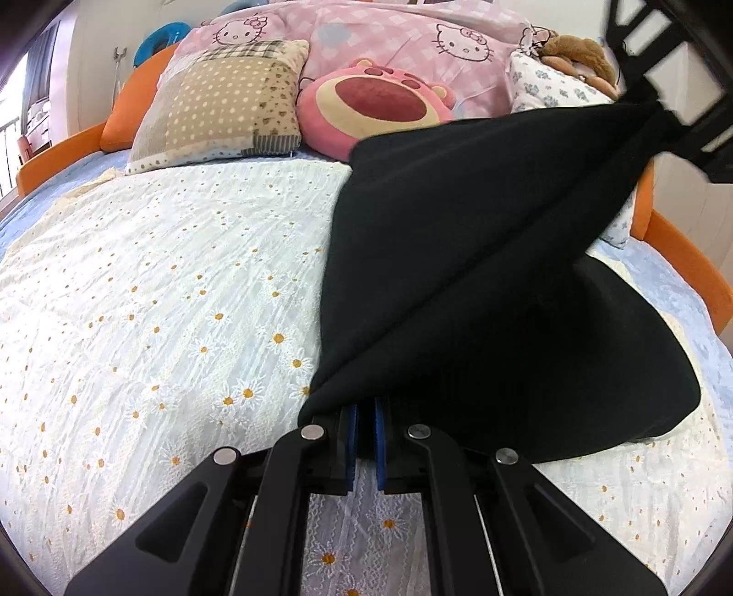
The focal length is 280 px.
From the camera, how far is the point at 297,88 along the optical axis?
0.480 meters

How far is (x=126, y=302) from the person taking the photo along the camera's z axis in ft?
0.468

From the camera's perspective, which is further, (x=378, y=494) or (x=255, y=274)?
(x=255, y=274)

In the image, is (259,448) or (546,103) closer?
(259,448)

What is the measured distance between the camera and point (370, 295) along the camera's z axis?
0.348 ft

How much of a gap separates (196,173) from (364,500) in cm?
48.0

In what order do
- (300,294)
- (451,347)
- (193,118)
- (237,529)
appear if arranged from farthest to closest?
1. (193,118)
2. (300,294)
3. (451,347)
4. (237,529)

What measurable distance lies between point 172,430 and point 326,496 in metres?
0.075

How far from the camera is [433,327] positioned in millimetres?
86

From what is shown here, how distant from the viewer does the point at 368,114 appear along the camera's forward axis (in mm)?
413

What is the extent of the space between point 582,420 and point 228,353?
195 millimetres

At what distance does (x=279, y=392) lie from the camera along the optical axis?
0.124 meters

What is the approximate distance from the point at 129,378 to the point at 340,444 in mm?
124

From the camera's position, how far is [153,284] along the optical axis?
0.160 meters

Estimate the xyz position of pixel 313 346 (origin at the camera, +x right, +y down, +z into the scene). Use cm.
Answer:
(-2.8, 2.2, 14.6)

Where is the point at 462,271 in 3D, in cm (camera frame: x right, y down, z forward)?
(3.1, -1.1, 8.5)

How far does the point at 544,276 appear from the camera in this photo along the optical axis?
73 mm
